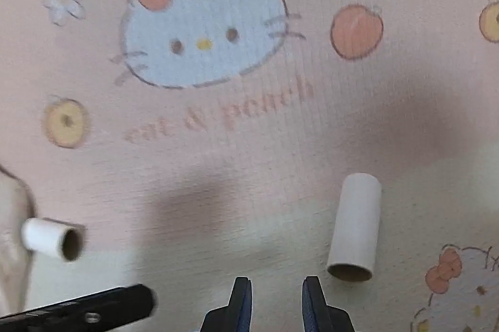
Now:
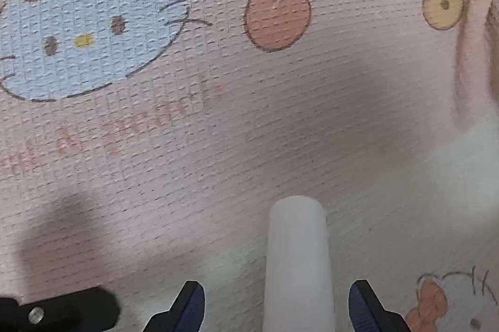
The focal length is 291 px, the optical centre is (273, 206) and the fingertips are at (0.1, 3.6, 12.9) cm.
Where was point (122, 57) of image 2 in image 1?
[236, 58]
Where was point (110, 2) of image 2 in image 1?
[223, 16]
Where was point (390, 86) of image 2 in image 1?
[446, 91]
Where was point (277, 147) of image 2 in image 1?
[353, 134]
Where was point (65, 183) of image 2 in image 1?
[189, 148]
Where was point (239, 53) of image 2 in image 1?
[326, 60]
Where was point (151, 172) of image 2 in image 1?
[257, 145]
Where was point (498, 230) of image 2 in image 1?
out of view
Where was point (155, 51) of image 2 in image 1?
[262, 56]
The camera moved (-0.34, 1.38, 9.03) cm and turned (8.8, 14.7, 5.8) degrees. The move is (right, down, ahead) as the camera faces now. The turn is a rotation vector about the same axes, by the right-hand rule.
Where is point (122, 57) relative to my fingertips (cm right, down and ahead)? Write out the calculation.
Match in image 1: (236, 58)
Lens distortion: too large to triangulate
Depth by eye ≈ 17.9 cm
Right of the camera ≈ -11.6 cm
Down from the camera ≈ -11.5 cm
Offset = (right, down, depth) − fingertips = (-11.6, -11.5, 17.9) − (0.1, 3.6, 12.9) = (-11.7, -15.1, 5.0) cm
If I closed now, would that point be between the fingertips? no
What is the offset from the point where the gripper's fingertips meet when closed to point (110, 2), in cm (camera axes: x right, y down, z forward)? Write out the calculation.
Match in image 1: (223, 16)
Lens distortion: too large to triangulate
Depth by eye ≈ 15.0 cm
Right of the camera ≈ -12.1 cm
Down from the camera ≈ -15.3 cm
Offset = (right, down, depth) − fingertips = (-12.1, -15.3, 15.0) − (0.1, 3.6, 12.9) = (-12.2, -18.9, 2.1) cm
If I closed now, would that point be between the fingertips? no
